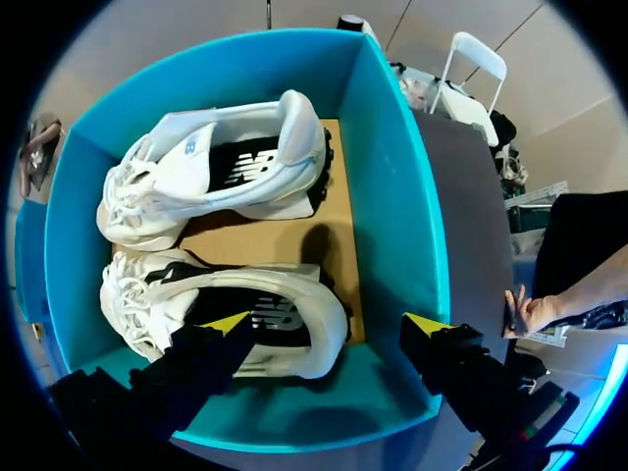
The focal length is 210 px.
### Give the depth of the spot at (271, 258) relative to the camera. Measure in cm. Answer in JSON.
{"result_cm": 21.3}

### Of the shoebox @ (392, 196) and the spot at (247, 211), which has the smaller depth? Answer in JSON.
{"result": "shoebox @ (392, 196)"}

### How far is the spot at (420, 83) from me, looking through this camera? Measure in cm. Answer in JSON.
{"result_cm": 106.5}

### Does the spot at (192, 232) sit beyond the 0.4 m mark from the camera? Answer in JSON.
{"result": false}

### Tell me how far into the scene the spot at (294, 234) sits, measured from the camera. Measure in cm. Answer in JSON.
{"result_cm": 21.9}

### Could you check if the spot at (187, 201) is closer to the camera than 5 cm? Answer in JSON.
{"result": false}

